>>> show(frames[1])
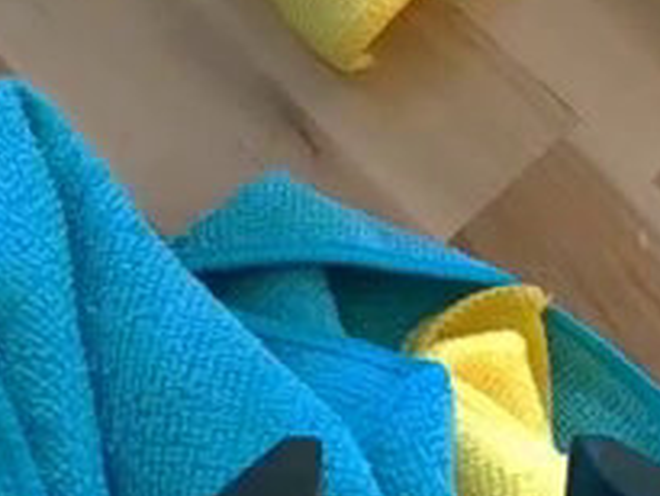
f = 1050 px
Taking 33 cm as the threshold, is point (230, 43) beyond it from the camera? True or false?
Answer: False
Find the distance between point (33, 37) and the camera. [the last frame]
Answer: Around 26.3 cm
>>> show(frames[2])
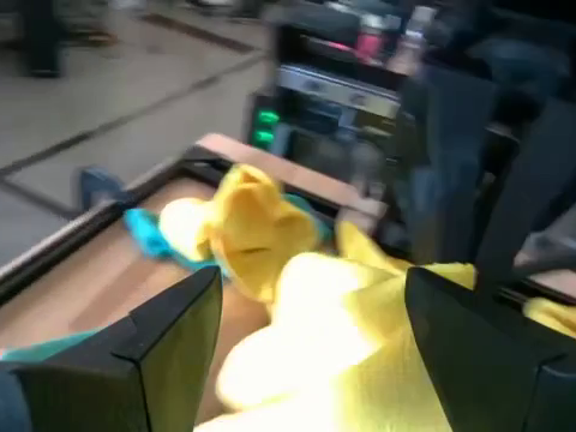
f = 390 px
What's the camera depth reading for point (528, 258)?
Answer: Around 56.0 cm
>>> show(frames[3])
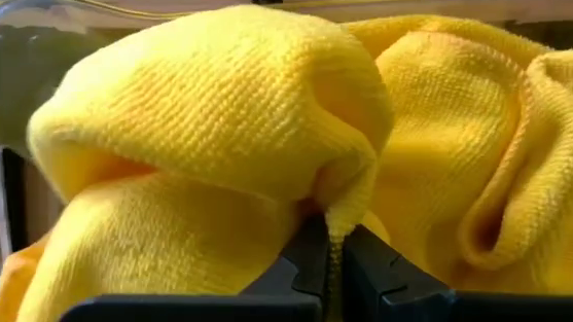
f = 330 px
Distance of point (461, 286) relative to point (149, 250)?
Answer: Around 10.7 cm
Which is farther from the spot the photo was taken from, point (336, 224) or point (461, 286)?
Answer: Point (461, 286)
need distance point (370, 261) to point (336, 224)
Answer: Around 2.0 cm
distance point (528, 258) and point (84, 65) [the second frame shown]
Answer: Around 357.9 cm
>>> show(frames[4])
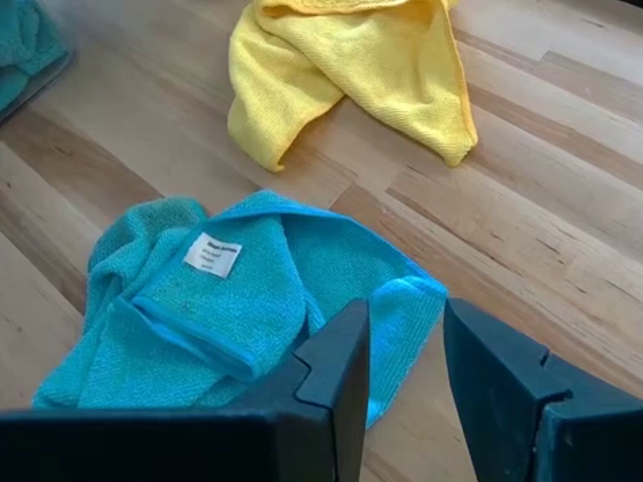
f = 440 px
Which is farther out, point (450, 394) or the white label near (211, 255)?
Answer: The white label near (211, 255)
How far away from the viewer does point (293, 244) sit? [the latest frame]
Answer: Around 26.9 cm
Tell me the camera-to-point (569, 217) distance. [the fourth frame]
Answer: Around 24.6 cm
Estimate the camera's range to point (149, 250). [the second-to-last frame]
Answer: Around 9.7 cm
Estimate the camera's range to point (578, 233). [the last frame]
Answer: Around 24.1 cm
